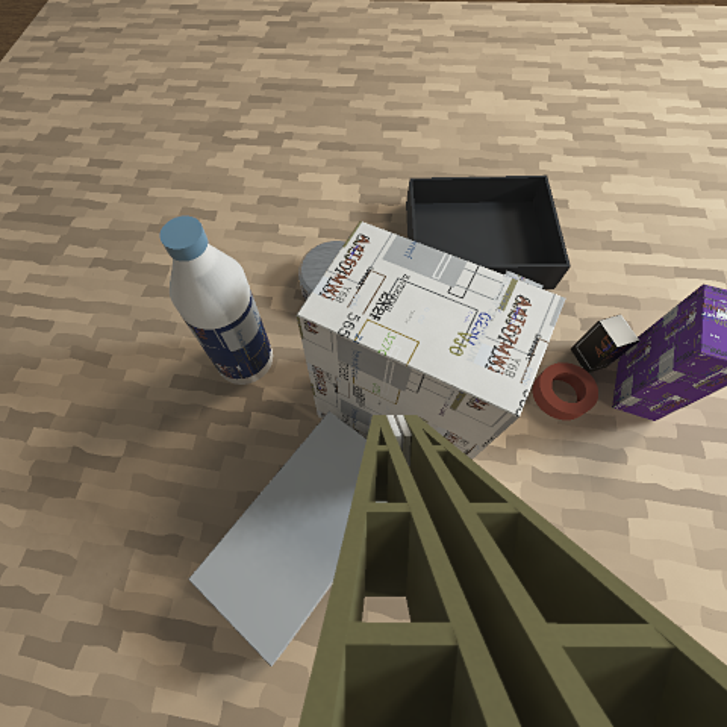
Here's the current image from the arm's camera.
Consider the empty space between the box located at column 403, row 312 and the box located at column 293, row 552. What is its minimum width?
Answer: 6 millimetres.
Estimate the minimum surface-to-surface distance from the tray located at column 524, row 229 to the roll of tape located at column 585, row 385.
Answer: 102 millimetres.
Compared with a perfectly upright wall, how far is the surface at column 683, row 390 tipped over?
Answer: 0°.
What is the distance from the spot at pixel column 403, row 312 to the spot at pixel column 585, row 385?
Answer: 268 millimetres.
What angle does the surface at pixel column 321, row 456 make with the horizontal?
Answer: 0°.
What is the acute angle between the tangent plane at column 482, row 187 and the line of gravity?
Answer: 1°.
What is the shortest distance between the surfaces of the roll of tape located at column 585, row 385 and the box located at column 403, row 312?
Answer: 58 millimetres.
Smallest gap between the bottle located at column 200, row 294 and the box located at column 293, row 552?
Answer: 97 millimetres.
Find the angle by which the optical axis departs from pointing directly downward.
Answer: 26°.
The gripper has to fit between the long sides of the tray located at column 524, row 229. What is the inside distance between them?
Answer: 129 millimetres.
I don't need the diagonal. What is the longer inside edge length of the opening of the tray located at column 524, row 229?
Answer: 156 millimetres.
